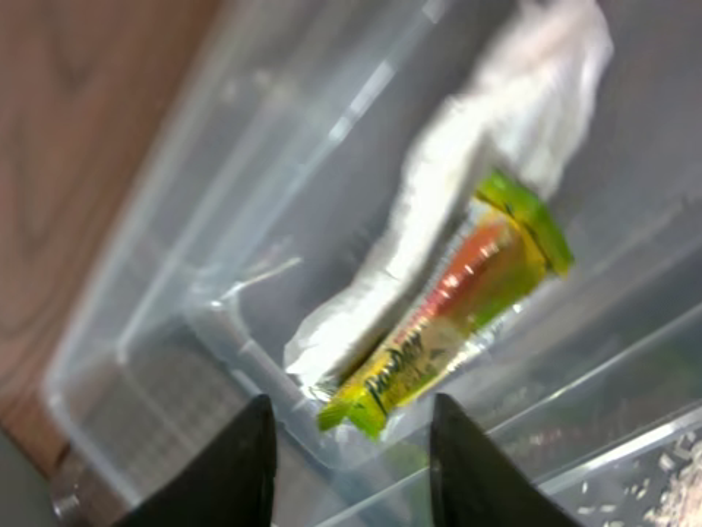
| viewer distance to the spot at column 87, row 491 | 415 millimetres. |
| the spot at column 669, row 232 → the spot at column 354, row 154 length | 127 millimetres. |
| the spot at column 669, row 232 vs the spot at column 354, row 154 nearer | The spot at column 669, row 232. |
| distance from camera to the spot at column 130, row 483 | 198 millimetres. |
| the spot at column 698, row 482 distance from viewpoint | 200 millimetres. |
